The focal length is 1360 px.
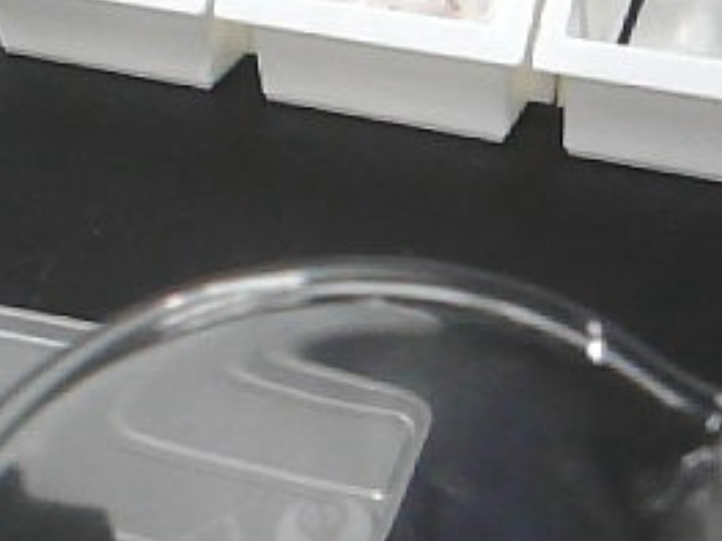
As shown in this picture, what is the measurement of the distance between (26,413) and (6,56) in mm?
664

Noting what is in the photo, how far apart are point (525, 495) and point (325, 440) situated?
18mm

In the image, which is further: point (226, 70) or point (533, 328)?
point (226, 70)

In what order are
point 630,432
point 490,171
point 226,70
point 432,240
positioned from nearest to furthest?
point 630,432 < point 432,240 < point 490,171 < point 226,70

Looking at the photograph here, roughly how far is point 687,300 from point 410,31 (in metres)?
0.178

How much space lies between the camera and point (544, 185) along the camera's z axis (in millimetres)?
609

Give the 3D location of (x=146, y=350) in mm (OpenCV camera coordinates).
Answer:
(-17, 6, 109)

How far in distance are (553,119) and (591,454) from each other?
1.841 ft

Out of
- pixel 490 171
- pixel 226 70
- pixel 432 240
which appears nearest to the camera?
pixel 432 240

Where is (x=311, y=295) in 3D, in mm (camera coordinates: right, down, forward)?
(-4, 2, 112)

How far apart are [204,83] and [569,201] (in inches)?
8.15

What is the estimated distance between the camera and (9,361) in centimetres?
50.3

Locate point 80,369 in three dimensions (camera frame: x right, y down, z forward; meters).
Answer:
(-0.022, 0.008, 0.107)

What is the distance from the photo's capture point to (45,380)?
0.353ft

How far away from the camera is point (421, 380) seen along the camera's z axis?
11.3 cm

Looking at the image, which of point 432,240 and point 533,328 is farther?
point 432,240

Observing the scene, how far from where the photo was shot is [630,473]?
0.107 m

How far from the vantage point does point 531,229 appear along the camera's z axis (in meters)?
0.581

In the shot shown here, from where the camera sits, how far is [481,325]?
11.1 cm

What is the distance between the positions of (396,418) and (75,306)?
0.441 m

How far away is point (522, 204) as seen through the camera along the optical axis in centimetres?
59.7

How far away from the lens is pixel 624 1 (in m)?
0.655

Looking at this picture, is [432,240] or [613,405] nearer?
[613,405]
